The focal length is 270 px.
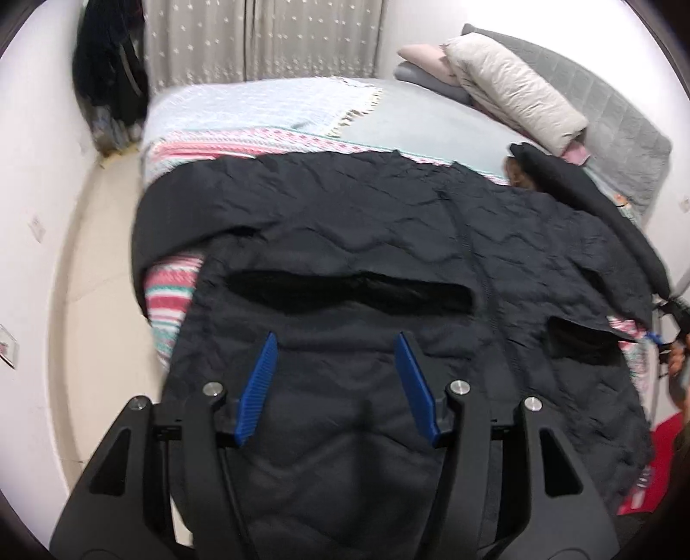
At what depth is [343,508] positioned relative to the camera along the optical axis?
0.10 metres

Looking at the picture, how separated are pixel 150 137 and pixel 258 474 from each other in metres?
0.77

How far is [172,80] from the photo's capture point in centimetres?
133.0

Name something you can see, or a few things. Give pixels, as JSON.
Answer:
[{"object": "pale blue throw", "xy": [259, 103]}, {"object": "large black quilted jacket", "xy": [389, 241]}]

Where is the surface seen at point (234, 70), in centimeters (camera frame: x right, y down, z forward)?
(-82.2, -171.9, 154.5)

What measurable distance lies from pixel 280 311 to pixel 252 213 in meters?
0.11

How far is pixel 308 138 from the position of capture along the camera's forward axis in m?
0.49

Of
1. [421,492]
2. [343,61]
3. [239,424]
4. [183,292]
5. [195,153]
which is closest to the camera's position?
[239,424]

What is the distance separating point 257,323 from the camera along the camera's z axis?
16.7cm

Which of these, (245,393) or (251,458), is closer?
(245,393)

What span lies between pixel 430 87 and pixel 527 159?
1246 mm

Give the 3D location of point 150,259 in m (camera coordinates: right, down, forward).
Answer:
(-0.189, -0.022, 0.223)

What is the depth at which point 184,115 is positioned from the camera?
1.908 feet

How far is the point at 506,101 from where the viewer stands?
92.9 centimetres

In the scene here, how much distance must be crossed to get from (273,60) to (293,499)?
254.5 cm

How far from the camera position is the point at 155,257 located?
222mm

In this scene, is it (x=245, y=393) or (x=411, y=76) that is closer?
(x=245, y=393)

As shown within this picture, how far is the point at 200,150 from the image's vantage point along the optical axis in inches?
16.20
